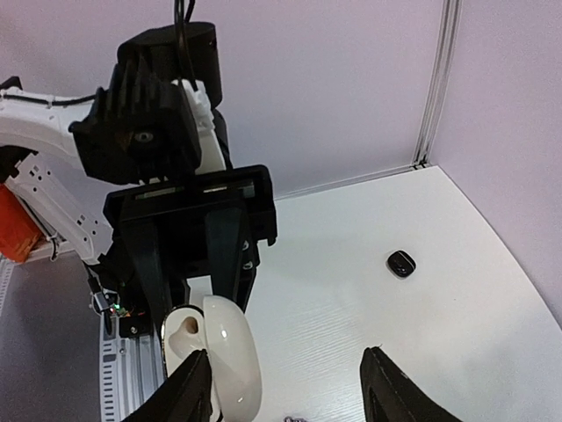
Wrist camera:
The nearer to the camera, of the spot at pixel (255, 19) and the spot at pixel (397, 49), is the spot at pixel (255, 19).
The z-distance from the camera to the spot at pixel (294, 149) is 0.679 meters.
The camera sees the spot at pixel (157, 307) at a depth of 0.128 meters.
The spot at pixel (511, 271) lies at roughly 0.501 meters from the camera.
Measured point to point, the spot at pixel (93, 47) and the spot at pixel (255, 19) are 0.296 meters apart.
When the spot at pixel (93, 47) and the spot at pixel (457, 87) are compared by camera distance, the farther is the spot at pixel (457, 87).
